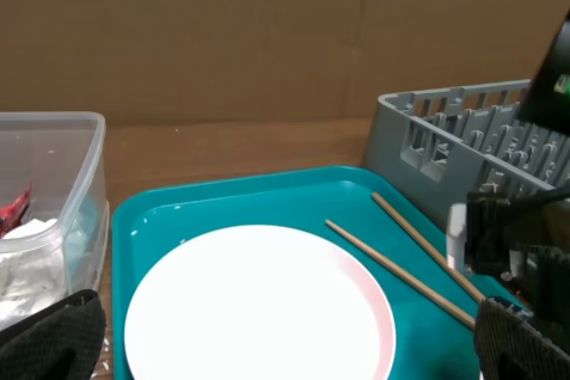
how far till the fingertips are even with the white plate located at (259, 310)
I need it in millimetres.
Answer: 152 millimetres
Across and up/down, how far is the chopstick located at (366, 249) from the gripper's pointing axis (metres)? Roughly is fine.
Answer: right: 0.07 metres and down: 0.15 metres
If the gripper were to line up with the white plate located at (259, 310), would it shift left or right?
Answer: left
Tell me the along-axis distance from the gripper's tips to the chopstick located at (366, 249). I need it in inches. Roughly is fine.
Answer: 9 inches
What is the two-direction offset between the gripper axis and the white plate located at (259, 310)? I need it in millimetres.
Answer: left: 24 millimetres and down: 154 millimetres
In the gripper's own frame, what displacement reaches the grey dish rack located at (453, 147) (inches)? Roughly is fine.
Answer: right: 6 inches, down: 3 inches and forward: 11 inches
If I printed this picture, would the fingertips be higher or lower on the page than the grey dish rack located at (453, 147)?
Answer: lower
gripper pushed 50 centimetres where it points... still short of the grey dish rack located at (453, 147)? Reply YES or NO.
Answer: NO
